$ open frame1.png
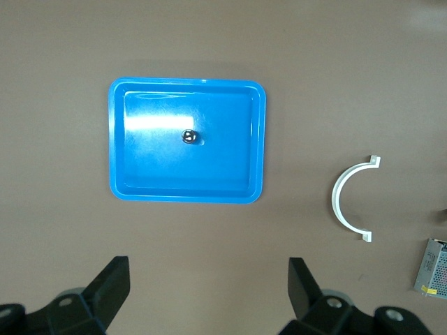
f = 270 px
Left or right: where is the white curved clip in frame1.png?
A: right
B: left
A: right
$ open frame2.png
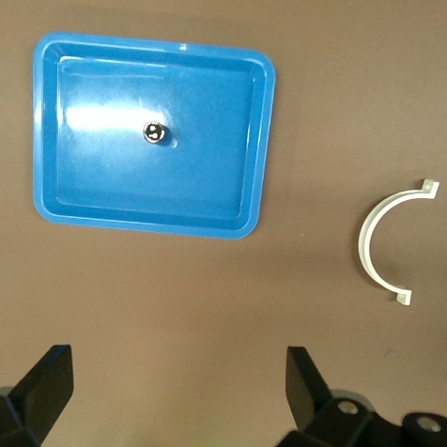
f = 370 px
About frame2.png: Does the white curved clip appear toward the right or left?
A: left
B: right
B: right
